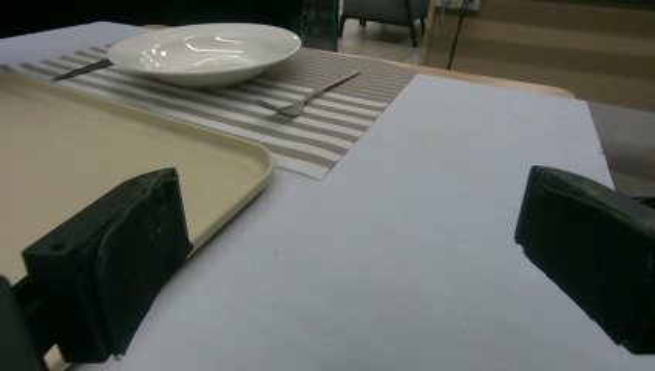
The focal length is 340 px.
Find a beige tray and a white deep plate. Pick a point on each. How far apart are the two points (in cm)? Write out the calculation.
Beige tray: pixel (70, 155), depth ≈ 25.4 cm
White deep plate: pixel (204, 50), depth ≈ 44.8 cm
Difference across the image ≈ 16.1 cm
Depth difference = 44.8 - 25.4 = 19.4 cm
Straight-line distance = sqrt(difference across the image^2 + depth difference^2) = sqrt(16.1^2 + 19.4^2) = 25.2 cm
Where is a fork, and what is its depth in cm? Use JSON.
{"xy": [309, 96], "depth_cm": 35.2}
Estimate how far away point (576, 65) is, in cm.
123.0
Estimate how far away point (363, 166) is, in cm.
25.4
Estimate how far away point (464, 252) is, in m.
0.185
